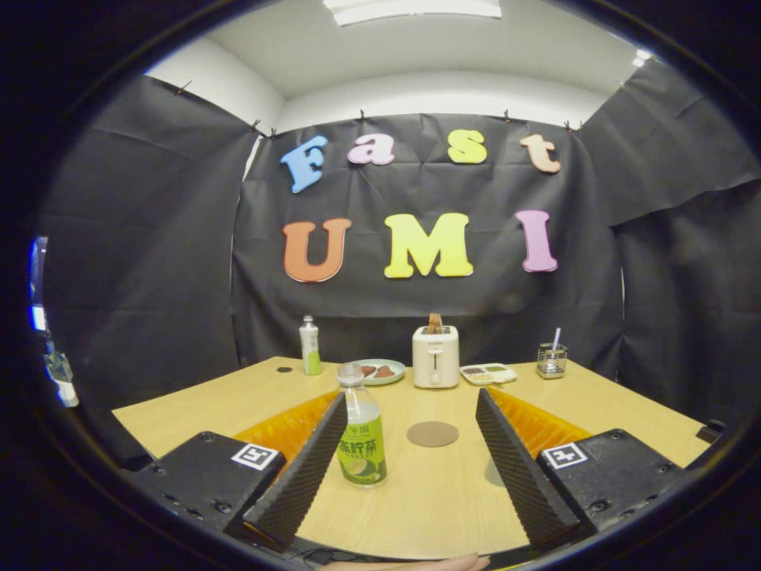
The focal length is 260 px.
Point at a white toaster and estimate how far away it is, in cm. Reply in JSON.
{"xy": [435, 357], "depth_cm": 64.4}
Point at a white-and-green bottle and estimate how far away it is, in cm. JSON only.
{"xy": [310, 346], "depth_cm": 74.1}
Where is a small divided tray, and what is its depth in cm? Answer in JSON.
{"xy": [487, 374], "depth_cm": 70.8}
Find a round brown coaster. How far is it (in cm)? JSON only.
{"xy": [433, 434], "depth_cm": 39.5}
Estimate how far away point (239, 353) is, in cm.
95.2
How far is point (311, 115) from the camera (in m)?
1.10
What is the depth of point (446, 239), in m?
0.99
